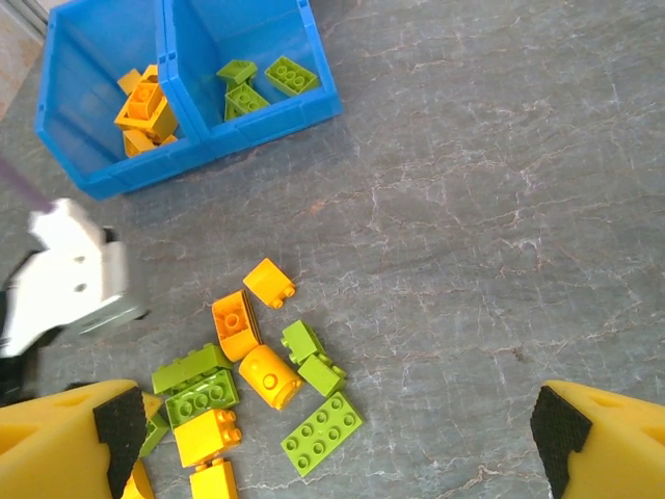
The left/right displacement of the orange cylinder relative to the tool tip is 60mm to the left.
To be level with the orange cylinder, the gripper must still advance 192mm.
